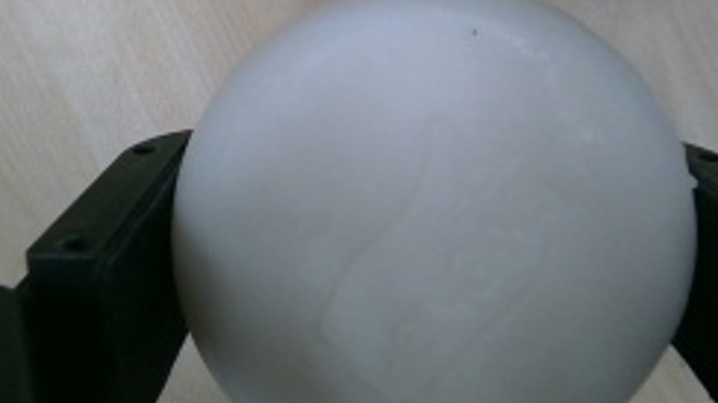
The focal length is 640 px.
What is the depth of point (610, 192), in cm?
6.9
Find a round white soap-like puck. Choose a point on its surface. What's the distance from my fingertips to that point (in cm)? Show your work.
Where the fingertips would meet: pixel (402, 160), depth ~ 11.2 cm
Round white soap-like puck: pixel (436, 213), depth ~ 6.8 cm
Forward = object depth - fingertip depth = 6.8 - 11.2 = -4.4 cm
Right of the fingertips ~ 0.0 cm
Down from the fingertips ~ 0.3 cm
Total distance = sqrt(forward**2 + right**2 + down**2) = sqrt((-4.4)**2 + 0.0**2 + 0.3**2) = 4.4 cm
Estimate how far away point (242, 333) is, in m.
0.074
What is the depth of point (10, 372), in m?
0.055
